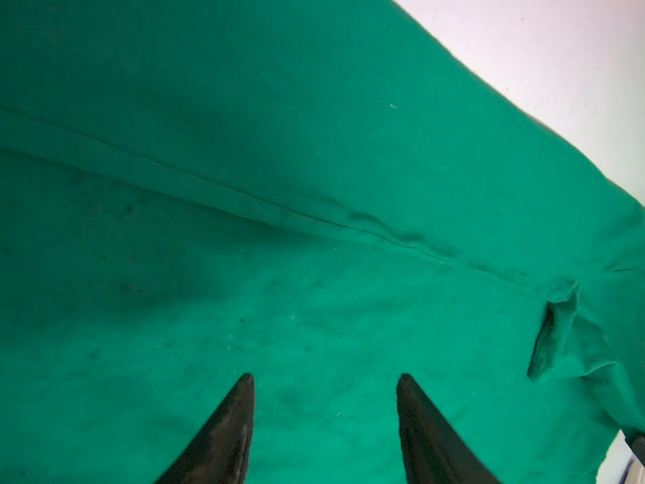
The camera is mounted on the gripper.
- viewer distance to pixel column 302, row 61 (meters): 0.121
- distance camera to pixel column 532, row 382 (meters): 0.247
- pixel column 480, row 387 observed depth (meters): 0.215
